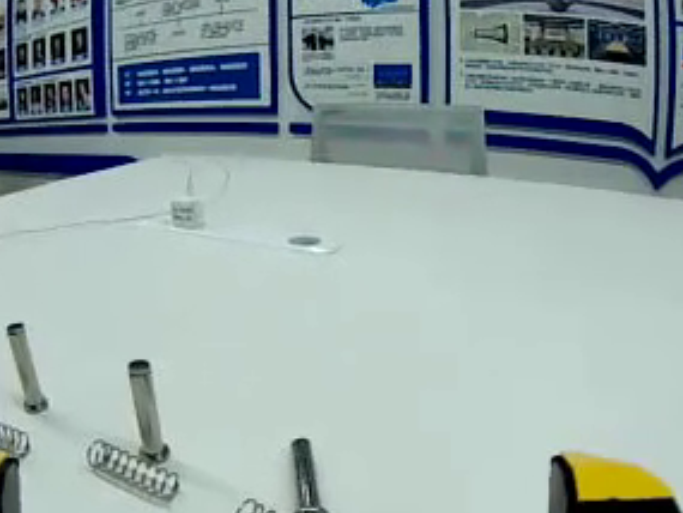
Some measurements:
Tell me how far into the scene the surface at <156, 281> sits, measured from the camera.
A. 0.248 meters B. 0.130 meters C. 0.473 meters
C. 0.473 meters

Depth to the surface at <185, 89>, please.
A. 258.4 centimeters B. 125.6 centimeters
A. 258.4 centimeters

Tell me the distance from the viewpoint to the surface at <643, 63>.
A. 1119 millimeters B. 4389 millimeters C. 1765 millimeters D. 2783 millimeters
C. 1765 millimeters

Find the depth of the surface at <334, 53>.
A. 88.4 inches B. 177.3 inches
A. 88.4 inches

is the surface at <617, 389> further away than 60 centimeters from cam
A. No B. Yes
A. No

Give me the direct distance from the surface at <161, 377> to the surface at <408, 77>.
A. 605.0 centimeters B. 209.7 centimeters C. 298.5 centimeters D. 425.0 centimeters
B. 209.7 centimeters

